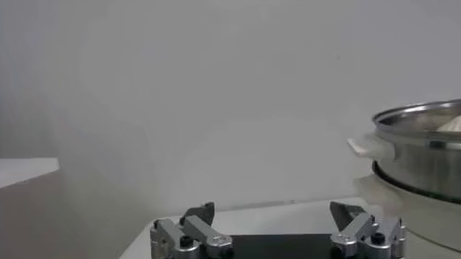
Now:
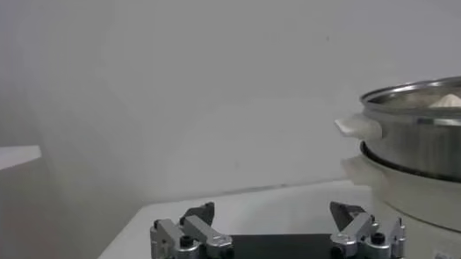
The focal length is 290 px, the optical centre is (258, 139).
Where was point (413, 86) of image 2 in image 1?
[424, 106]
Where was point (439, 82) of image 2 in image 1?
[451, 104]
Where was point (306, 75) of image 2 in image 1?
[317, 93]
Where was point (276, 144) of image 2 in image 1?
[286, 160]
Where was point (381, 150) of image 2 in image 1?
[394, 171]
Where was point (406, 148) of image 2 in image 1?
[419, 170]
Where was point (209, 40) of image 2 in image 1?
[223, 58]
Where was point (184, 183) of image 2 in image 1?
[194, 197]
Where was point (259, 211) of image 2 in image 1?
[268, 227]
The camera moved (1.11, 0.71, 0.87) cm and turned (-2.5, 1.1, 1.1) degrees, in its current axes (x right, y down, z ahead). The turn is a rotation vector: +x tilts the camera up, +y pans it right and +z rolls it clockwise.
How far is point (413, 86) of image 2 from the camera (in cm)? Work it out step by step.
Same point in image 1: (424, 106)
Lens distortion: small
Without the rotation = (424, 106) rotated by (2.5, -1.1, -1.1) degrees = (417, 90)
Disparity in x = 417 - 413 = 4 px, too small to triangulate
Depth by eye ≈ 46.2 cm
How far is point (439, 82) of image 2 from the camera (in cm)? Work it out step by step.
Same point in image 1: (451, 104)
Lens distortion: small
Without the rotation = (451, 104) rotated by (2.5, -1.1, -1.1) degrees = (443, 88)
Disparity in y = 88 - 82 = 6 px, too small to triangulate
Depth by eye ≈ 46.4 cm
